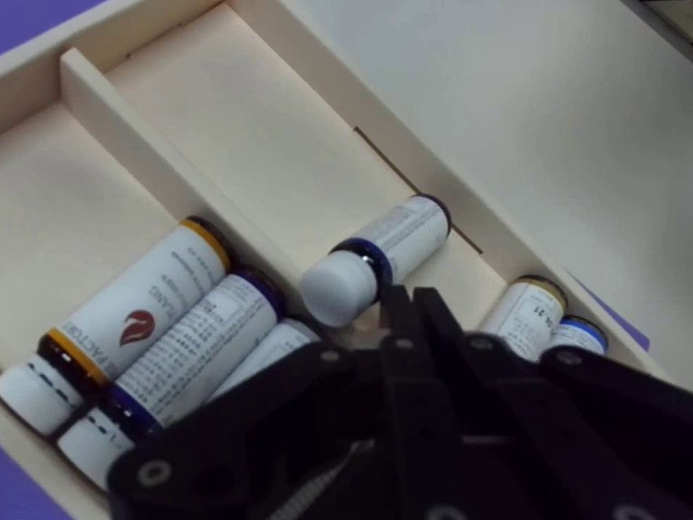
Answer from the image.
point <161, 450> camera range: 88 mm
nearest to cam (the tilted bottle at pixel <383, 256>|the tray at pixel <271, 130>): The tilted bottle
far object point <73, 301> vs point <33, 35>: Point <33, 35>
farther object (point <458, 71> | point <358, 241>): Point <458, 71>
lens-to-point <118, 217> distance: 184 mm
